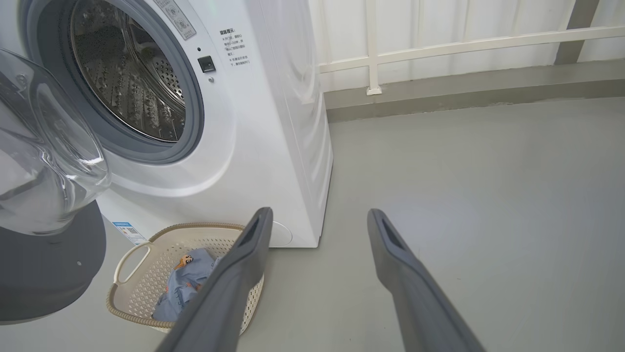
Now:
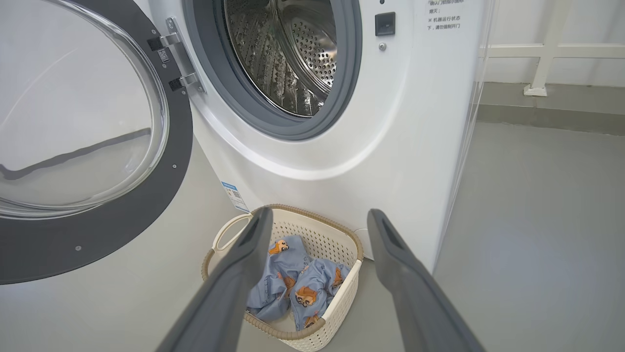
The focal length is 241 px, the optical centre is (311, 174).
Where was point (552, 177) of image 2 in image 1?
[392, 150]
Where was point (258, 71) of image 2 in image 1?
[127, 109]
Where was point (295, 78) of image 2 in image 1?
[169, 110]
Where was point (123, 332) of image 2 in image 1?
out of view
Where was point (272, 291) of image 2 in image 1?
[184, 300]
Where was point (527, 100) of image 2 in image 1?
[369, 99]
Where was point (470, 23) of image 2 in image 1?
[254, 61]
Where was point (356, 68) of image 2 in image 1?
[199, 96]
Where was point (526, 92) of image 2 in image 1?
[368, 92]
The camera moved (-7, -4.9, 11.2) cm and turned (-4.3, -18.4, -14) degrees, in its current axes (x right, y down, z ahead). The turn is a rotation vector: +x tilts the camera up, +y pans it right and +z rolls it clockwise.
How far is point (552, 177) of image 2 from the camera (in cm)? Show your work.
Same point in image 1: (392, 150)
Lens distortion: too large to triangulate
Depth by eye: about 61.3 cm
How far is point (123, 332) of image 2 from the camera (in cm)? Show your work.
Same point in image 1: out of view, so can't triangulate
Depth by eye: about 50.6 cm
